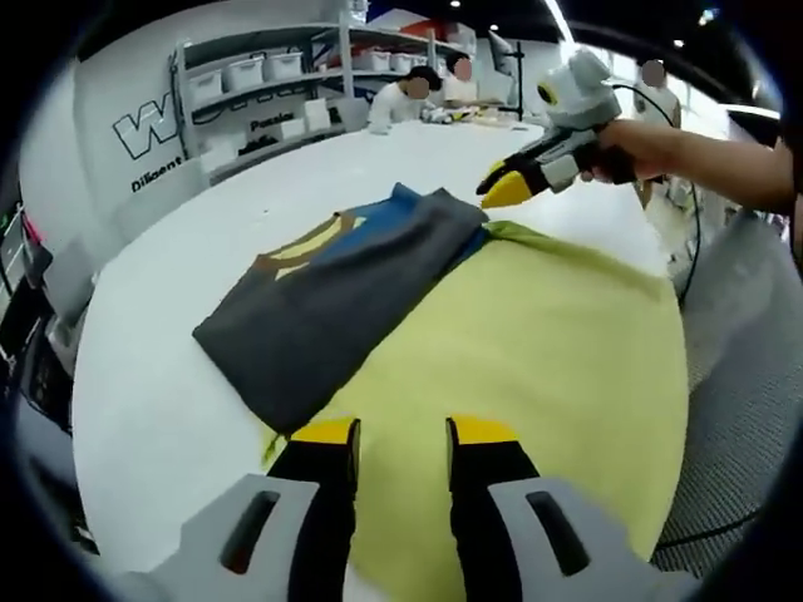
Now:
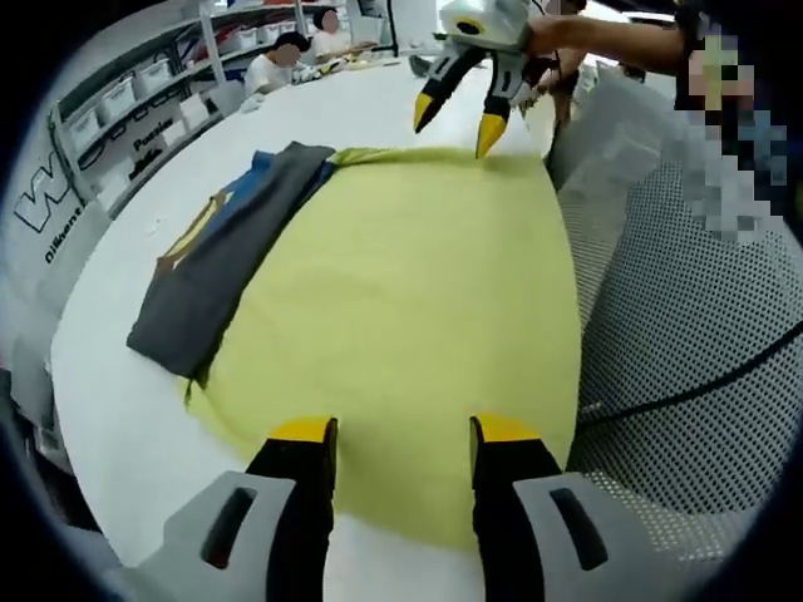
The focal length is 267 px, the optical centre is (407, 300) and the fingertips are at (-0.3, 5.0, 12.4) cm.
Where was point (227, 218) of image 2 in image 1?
[360, 249]
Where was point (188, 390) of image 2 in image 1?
[272, 445]
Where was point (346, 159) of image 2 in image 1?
[502, 232]
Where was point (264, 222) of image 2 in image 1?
[407, 272]
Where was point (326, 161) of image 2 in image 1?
[482, 226]
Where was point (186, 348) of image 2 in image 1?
[279, 388]
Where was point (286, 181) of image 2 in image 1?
[437, 232]
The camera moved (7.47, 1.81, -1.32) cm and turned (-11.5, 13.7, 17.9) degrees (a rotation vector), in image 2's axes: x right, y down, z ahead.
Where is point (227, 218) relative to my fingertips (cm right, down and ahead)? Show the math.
In image 1: (360, 249)
Lens distortion: too large to triangulate
Depth ~ 23.2 cm
Right of the camera ~ -19.6 cm
Down from the camera ~ -8.9 cm
From the fingertips = (right, down, depth) - fingertips = (-19.6, -8.9, 23.2) - (-0.3, 5.0, 12.4) = (-19.3, -13.9, 10.8) cm
Between the fingers? no
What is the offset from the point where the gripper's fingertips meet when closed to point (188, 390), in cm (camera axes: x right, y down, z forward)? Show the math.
In image 1: (272, 445)
Lens distortion: too large to triangulate
Depth ~ 13.4 cm
Right of the camera ~ -15.6 cm
Down from the camera ~ 6.4 cm
From the fingertips = (right, down, depth) - fingertips = (-15.6, 6.4, 13.4) - (-0.3, 5.0, 12.4) = (-15.3, 1.4, 1.0) cm
Between the fingers? no
